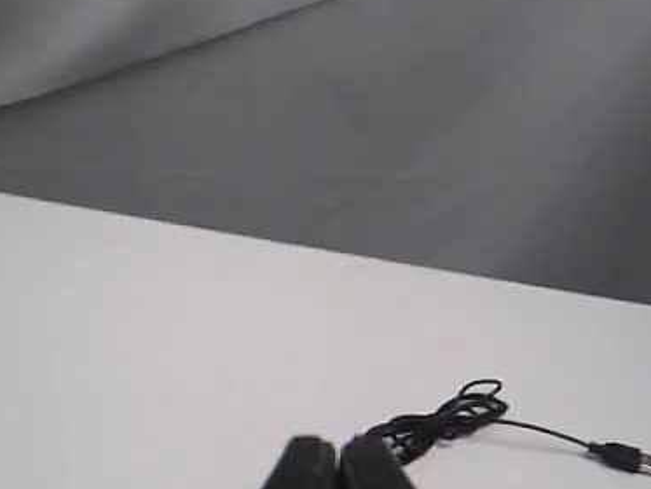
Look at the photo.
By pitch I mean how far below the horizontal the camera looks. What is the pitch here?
26°
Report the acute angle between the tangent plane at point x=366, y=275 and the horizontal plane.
0°
